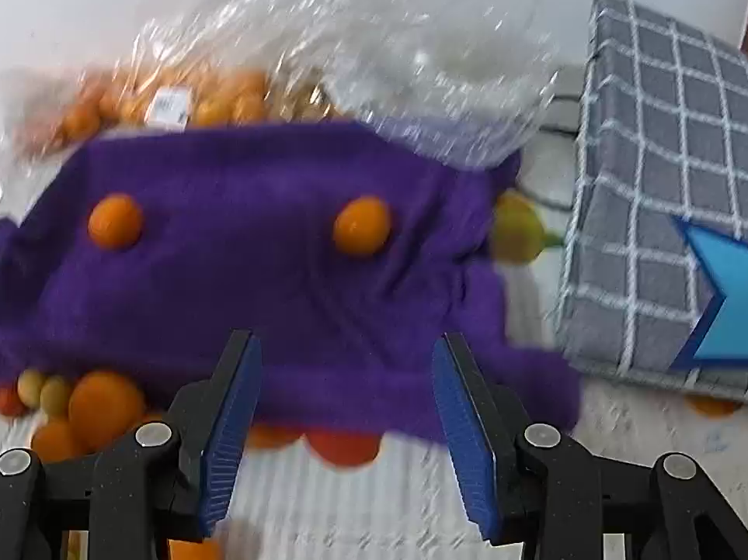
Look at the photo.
1. Check whether the round mandarin at (363, 224) measures more than 2 centimetres from side to side.
Yes.
2. Give me the range from the camera to the purple towel at (234, 249). In cm, please. Roughly is fine. Number only.
31
3. Let me know the depth of the round mandarin at (363, 224). In cm, please. Roughly is fine. Number only.
28
